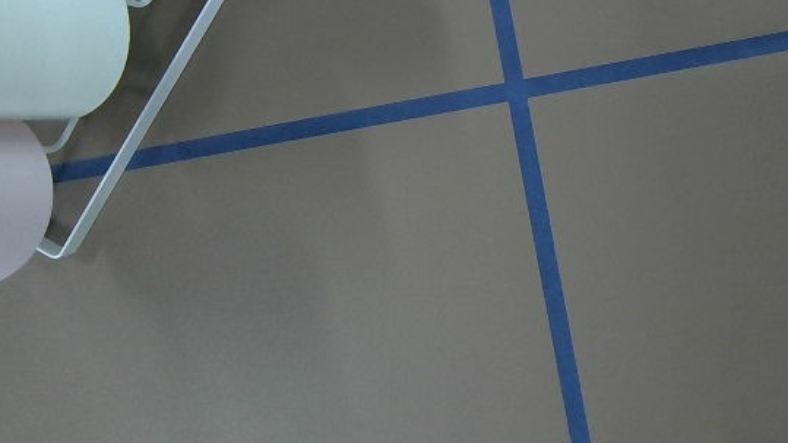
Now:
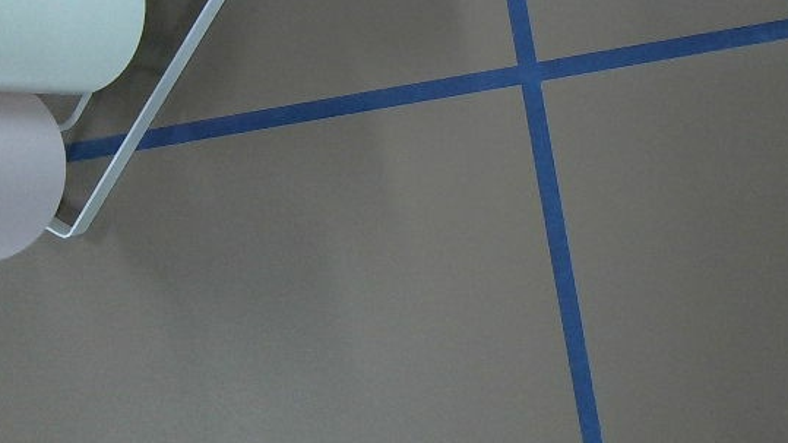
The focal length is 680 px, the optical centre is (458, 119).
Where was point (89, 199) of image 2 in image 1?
[79, 220]
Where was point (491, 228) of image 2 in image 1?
[480, 245]
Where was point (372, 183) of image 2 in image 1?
[360, 201]
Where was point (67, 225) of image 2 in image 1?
[58, 246]
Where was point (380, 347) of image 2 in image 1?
[371, 364]
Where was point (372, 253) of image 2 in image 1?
[361, 271]
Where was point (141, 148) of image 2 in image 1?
[130, 169]
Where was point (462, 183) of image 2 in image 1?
[451, 200]
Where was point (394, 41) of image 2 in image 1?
[381, 59]
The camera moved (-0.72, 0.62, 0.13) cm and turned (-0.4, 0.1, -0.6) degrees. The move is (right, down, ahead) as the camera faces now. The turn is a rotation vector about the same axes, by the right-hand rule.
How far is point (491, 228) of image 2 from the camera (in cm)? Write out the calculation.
Match in image 1: (480, 245)
Lens distortion: small
With the camera's turn undone = (480, 245) rotated by (0.4, -0.1, 0.6) degrees = (477, 240)
Parallax in x = 477 − 491 = -14 px
Pixels from centre = 477 − 458 = 19 px
Depth = (focal length × move right − pixels from centre × move ahead) / parallax = (680 × (-0.72) − 19 × 0.13) / (-14) = (-489.6 − 2.47) / (-14) = -492.07 / (-14) = 35.1 cm
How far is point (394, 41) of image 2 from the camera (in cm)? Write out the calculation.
Match in image 1: (381, 59)
Lens distortion: small
With the camera's turn undone = (381, 59) rotated by (0.4, -0.1, 0.6) degrees = (380, 53)
Parallax in x = 380 − 394 = -14 px
Pixels from centre = 380 − 458 = -78 px
Depth = (focal length × move right − pixels from centre × move ahead) / parallax = (680 × (-0.72) − (-78) × 0.13) / (-14) = (-489.6 − (-10.14)) / (-14) = -479.46 / (-14) = 34.2 cm
